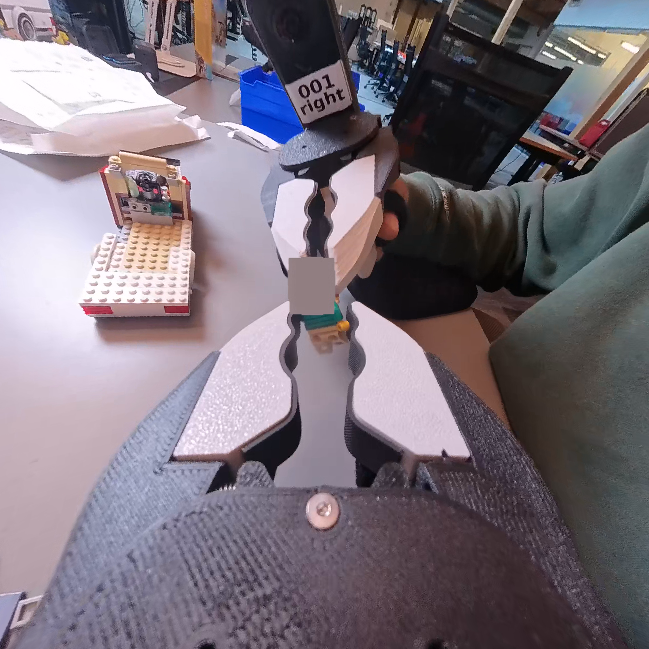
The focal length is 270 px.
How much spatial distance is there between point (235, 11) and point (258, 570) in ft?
22.684

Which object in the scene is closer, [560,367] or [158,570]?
[158,570]

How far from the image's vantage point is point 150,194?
24.0 cm

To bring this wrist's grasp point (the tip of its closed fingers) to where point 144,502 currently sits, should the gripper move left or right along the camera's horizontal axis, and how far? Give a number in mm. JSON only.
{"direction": "left", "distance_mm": 35}

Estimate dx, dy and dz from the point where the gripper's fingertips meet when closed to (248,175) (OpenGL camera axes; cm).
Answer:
(-11.6, 21.7, -27.1)

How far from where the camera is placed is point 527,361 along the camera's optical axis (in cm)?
24.8

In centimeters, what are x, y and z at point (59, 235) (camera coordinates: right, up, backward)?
(-23.4, 7.9, -24.1)

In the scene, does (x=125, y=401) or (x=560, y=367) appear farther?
(x=560, y=367)

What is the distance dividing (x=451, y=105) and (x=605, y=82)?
577.2 cm

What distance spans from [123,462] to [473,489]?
76 millimetres

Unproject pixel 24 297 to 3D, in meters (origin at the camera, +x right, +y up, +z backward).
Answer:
(-0.215, 0.019, -0.195)

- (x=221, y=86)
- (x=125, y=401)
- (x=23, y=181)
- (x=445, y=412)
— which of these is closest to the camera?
(x=445, y=412)

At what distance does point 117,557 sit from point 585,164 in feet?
16.072

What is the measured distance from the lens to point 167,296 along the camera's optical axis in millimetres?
200

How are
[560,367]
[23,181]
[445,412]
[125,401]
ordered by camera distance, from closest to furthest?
[445,412] → [125,401] → [560,367] → [23,181]

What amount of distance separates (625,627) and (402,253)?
0.325 meters

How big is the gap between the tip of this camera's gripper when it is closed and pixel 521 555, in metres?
0.115

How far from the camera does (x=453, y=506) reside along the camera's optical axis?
0.167 ft

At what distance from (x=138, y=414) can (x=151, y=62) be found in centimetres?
90.4

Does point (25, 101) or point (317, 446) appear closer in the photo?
point (317, 446)

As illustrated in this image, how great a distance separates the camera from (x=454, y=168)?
1061 millimetres

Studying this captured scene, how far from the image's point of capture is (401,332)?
105mm

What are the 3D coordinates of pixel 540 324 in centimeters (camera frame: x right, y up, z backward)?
(19.9, 0.0, -25.0)

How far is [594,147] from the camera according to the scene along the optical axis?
5.108 feet

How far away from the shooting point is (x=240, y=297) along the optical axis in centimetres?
25.2

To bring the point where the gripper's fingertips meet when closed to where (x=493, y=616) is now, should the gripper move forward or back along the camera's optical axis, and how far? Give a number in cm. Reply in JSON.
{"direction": "back", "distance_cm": 10.5}

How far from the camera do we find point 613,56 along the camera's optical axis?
4.093m
